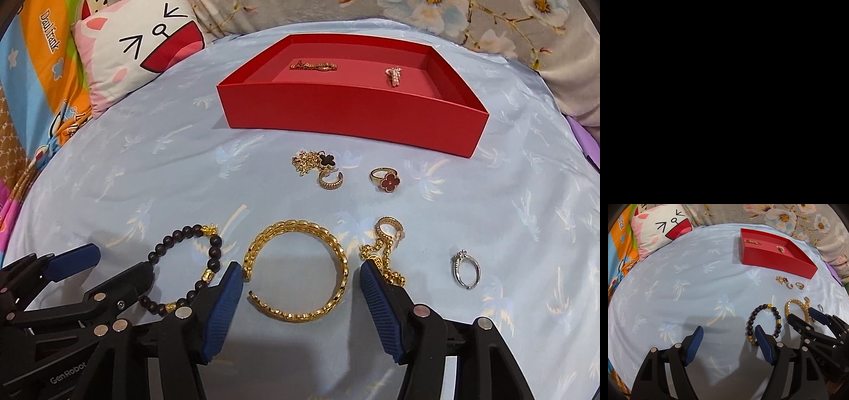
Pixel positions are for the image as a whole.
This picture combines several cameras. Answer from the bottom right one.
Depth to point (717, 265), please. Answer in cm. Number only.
20.8
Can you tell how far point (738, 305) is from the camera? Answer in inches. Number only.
5.9
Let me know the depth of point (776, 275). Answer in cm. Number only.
20.0
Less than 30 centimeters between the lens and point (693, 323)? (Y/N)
Y
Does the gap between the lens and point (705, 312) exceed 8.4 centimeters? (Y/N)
Y
